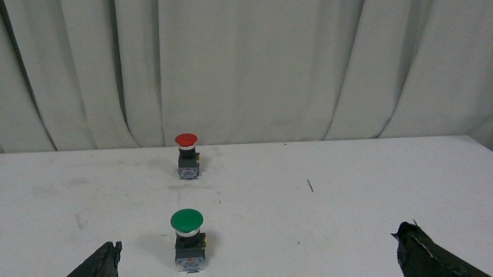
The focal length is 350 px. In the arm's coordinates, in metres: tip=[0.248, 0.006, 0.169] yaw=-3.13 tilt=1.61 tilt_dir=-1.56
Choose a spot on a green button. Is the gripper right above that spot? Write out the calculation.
Green button: pixel (186, 220)
Where the gripper would land: below the picture
Gap right in the picture ≈ -0.050 m
Gap up in the picture ≈ 0.248 m
Picture right, in the arm's axes = (cos(yaw), sin(yaw)) = (cos(-3.13), sin(-3.13)) = (-1.000, -0.012)
Picture up, in the arm's axes = (-sin(yaw), cos(yaw)) = (0.012, -1.000)
Move = gap right × picture right + gap up × picture up = -0.050 × (-1.000, -0.012) + 0.248 × (0.012, -1.000) = (0.053, -0.247) m
New position = tip + move = (0.248, 0.006) + (0.053, -0.247) = (0.301, -0.241) m
Distance to move = √(0.053² + (-0.247)²) = 0.253 m
Lined up (within 0.02 m)? 0.253 ≥ 0.02, so no
